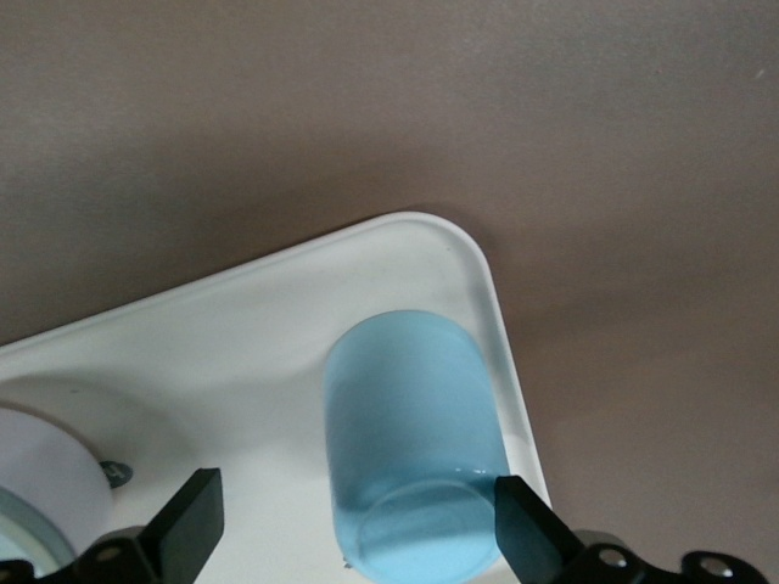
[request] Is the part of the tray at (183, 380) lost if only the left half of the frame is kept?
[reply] no
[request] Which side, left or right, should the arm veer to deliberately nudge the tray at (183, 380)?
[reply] left
